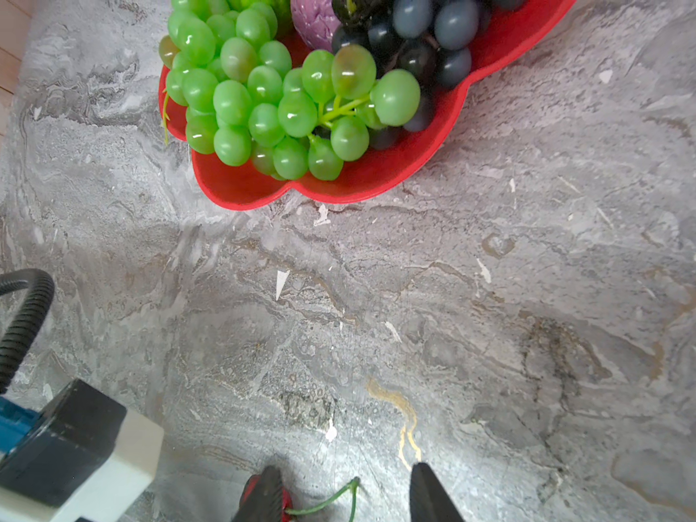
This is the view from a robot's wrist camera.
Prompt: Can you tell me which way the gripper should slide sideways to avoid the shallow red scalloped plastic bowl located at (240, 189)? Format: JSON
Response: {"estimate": "right"}

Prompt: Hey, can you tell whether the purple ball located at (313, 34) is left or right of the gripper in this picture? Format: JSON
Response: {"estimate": "left"}

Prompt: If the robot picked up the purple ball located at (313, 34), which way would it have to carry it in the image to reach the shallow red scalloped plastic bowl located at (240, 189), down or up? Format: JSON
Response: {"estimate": "down"}

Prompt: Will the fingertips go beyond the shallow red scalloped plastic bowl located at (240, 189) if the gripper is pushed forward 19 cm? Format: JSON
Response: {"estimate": true}

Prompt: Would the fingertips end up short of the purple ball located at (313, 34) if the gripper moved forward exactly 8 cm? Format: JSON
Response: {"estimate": true}

